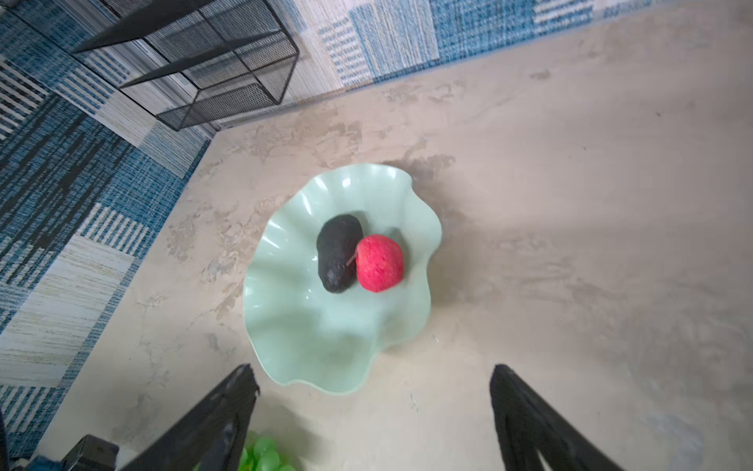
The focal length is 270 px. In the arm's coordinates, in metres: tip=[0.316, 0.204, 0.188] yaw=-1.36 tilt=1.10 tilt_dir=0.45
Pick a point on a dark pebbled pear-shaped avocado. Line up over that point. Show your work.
Dark pebbled pear-shaped avocado: pixel (341, 234)
Spot straight below the gripper: (455, 403)
Gap right in the picture ≈ -0.090 m
Gap up in the picture ≈ 0.153 m
Picture right, in the arm's axes = (cos(yaw), sin(yaw)) = (cos(-1.36), sin(-1.36)) = (0.209, -0.978)
Picture up, in the arm's axes = (-sin(yaw), cos(yaw)) = (0.978, 0.209)
Move = gap right × picture right + gap up × picture up = -0.090 × (0.209, -0.978) + 0.153 × (0.978, 0.209) = (0.131, 0.120) m
Goal = tip + move = (0.316, 0.204) + (0.131, 0.120) = (0.447, 0.324) m
Distance to move = √(0.131² + 0.120²) = 0.178 m
Lined up already (within 0.02 m)? 0.178 ≥ 0.02, so no
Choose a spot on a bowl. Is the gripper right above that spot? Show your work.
Bowl: pixel (320, 334)
Spot straight below the gripper: (455, 403)
Gap right in the picture ≈ -0.135 m
Gap up in the picture ≈ 0.065 m
Picture right, in the arm's axes = (cos(yaw), sin(yaw)) = (cos(-1.36), sin(-1.36)) = (0.209, -0.978)
Picture up, in the arm's axes = (-sin(yaw), cos(yaw)) = (0.978, 0.209)
Move = gap right × picture right + gap up × picture up = -0.135 × (0.209, -0.978) + 0.065 × (0.978, 0.209) = (0.035, 0.146) m
Goal = tip + move = (0.316, 0.204) + (0.035, 0.146) = (0.351, 0.350) m
Distance to move = √(0.035² + 0.146²) = 0.150 m
Lined up (within 0.02 m)? 0.150 ≥ 0.02, so no
